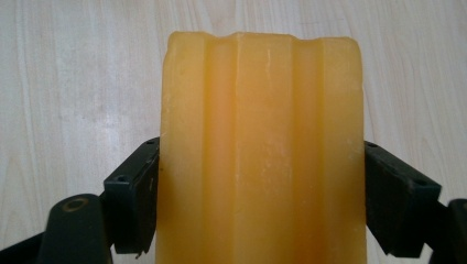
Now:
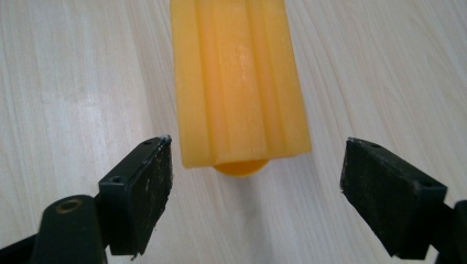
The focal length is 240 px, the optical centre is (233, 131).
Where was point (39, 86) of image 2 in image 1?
[58, 100]
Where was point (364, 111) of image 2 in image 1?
hidden
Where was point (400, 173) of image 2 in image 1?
on the gripper
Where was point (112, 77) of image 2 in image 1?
[134, 98]
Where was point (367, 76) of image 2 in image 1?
[405, 125]
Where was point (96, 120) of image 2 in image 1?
[113, 143]
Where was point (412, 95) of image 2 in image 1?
[451, 151]
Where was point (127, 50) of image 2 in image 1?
[152, 68]
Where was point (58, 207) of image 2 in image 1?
on the gripper
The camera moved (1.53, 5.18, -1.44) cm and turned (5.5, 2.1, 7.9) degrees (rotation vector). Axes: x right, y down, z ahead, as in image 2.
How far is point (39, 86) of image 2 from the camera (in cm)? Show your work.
In image 1: (58, 100)
Lens distortion: small
Corrected for the turn = (58, 100) rotated by (-5.5, -2.1, -7.9) degrees = (44, 148)
Shift in y = 148 - 86 = 62 px
Pixels from centre = 148 - 131 = 17 px
Depth = (focal length * move down - pixels from centre * move ahead) / shift = (240 * 5.18 - 17 * (-1.44)) / 62 = (1243.2 - (-24.48)) / 62 = 1267.68 / 62 = 20.4 cm
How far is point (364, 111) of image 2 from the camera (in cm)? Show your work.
In image 1: hidden, so can't triangulate
Depth by eye ~ 23.8 cm
